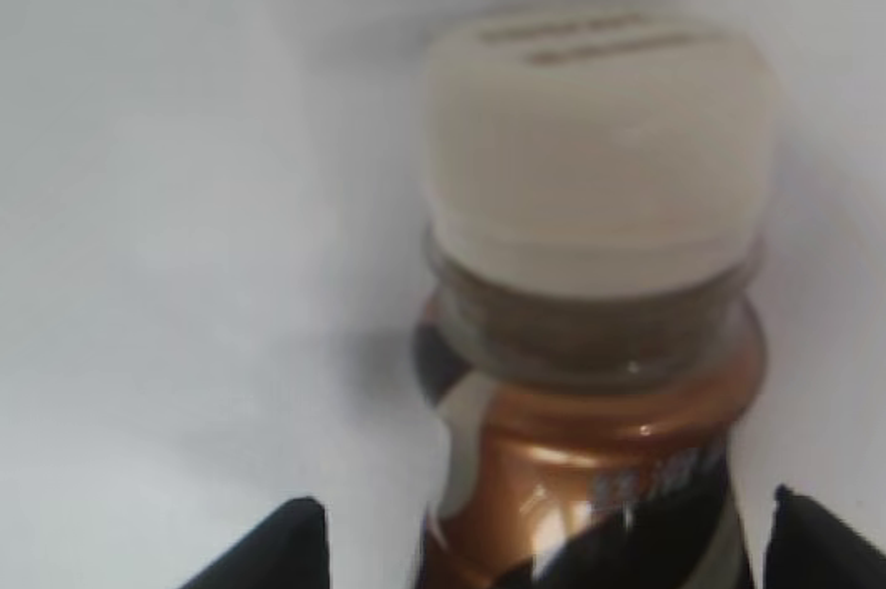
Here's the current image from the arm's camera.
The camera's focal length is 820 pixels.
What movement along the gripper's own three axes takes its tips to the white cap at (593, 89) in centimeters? Travel 0.5 cm right, 6.6 cm up and 0.1 cm forward.
